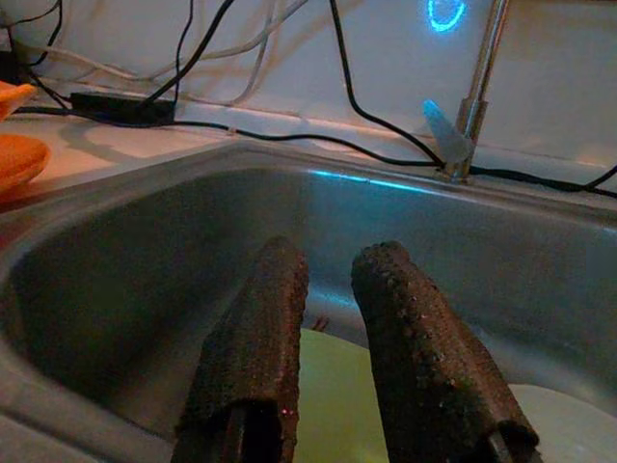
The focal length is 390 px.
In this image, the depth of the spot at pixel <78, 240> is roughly 23.7 cm.
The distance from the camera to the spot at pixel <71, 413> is 10.6 cm.
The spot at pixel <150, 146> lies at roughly 43.4 cm from the camera.
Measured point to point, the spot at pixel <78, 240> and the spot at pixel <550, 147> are 47.9 cm apart.
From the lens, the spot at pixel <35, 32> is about 59.5 cm away.
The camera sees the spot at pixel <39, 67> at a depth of 60.8 cm.
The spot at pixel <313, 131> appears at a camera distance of 50.9 cm.
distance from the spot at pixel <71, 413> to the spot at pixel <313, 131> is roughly 44.6 cm
